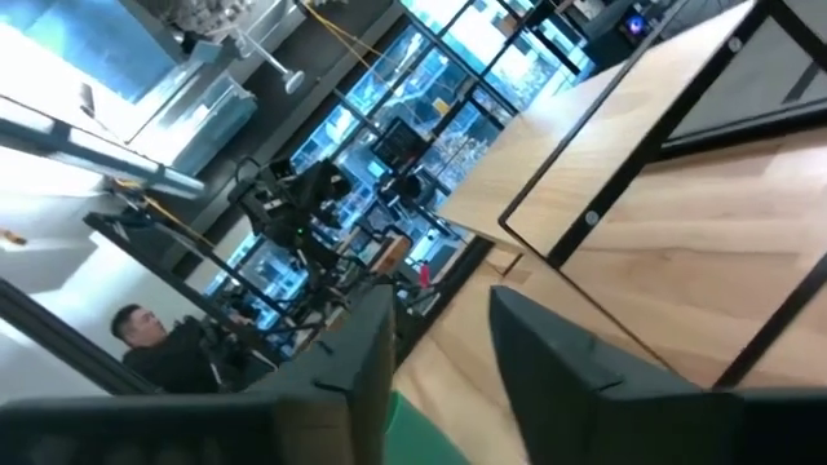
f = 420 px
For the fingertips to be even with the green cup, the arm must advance 7.4 in.
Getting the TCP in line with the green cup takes 0.2 in to the left and 10.1 in down.
